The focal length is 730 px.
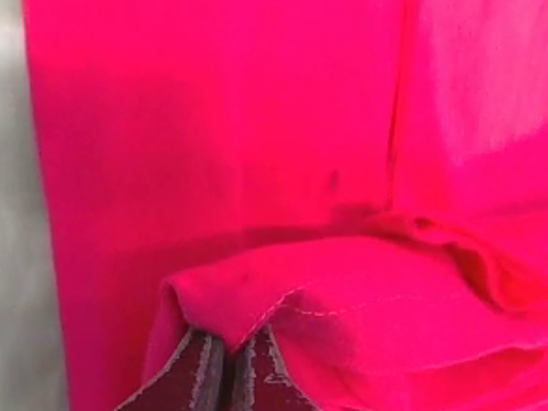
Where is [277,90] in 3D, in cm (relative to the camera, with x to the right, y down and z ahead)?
(0.1, -2.9, 19.1)

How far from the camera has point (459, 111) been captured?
0.747 ft

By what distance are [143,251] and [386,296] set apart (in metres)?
0.059

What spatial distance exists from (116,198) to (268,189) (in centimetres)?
4.1

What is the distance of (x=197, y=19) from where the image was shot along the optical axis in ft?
0.573

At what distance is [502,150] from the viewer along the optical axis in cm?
24.2

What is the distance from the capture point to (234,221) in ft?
0.612

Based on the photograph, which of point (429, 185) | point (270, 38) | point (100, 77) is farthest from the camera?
point (429, 185)

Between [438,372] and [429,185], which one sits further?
[429,185]

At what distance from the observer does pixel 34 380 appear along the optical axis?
0.577ft

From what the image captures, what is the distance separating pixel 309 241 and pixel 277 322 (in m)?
0.039

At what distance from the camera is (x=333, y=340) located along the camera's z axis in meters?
0.165

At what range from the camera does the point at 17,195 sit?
0.168m

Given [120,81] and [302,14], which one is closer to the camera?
[120,81]

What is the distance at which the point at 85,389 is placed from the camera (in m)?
0.179

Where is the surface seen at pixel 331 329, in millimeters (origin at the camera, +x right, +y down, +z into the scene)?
(13, 28, 164)

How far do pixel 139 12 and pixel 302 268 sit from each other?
69 mm

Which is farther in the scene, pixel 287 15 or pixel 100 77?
pixel 287 15

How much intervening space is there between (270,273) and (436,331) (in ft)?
0.167

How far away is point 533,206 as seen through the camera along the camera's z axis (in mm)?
254

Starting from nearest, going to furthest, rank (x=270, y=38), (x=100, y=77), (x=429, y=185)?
(x=100, y=77), (x=270, y=38), (x=429, y=185)

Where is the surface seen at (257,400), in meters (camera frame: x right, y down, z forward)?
(-0.002, 0.026, 0.096)

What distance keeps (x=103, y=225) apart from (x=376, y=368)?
0.240 feet
